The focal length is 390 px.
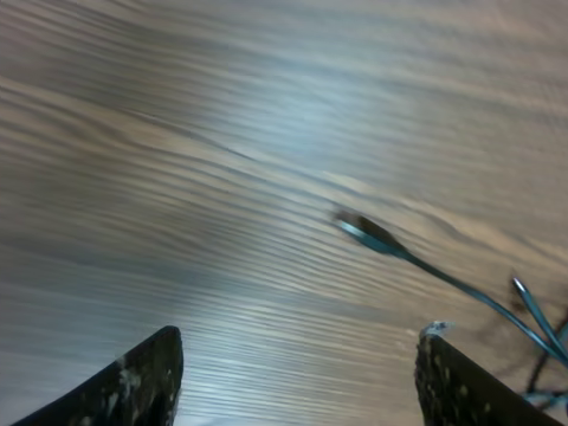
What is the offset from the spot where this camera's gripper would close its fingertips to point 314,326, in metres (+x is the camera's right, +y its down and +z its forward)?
(0.015, 0.036, 0.142)

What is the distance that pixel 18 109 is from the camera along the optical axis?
183mm

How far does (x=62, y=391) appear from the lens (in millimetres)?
217

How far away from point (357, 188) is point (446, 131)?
6.5 centimetres

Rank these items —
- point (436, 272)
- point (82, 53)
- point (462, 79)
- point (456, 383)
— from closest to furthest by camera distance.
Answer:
point (456, 383) → point (82, 53) → point (462, 79) → point (436, 272)

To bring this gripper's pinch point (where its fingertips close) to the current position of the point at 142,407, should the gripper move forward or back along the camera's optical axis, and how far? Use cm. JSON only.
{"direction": "back", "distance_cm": 1.9}

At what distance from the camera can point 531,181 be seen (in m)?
0.24

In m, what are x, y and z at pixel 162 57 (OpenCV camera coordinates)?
(-0.059, -0.075, 0.189)

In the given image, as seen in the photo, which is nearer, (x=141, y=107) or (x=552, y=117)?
(x=141, y=107)

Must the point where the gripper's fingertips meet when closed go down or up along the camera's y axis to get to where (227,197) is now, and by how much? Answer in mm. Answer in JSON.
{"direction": "up", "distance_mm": 42}

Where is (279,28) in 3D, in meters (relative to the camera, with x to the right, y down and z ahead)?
(-0.002, -0.094, 0.196)

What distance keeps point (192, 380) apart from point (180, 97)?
16.1cm

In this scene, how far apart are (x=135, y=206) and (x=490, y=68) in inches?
8.54

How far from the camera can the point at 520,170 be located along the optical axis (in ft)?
0.79

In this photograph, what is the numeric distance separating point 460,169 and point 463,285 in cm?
7.9

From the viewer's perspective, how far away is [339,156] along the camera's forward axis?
8.50 inches

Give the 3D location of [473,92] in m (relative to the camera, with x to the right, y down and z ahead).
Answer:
(0.114, -0.072, 0.223)

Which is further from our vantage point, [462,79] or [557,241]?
[557,241]

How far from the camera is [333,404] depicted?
0.25 m

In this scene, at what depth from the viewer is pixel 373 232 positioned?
0.23 m

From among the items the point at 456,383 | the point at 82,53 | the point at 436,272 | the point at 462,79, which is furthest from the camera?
the point at 436,272

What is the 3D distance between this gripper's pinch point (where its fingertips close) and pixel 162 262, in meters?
0.14

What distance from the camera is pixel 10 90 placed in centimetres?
18.1

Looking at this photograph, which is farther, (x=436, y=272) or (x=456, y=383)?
(x=436, y=272)

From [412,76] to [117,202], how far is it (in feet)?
0.57

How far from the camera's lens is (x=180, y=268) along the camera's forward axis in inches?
8.40

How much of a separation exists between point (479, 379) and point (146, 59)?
189mm
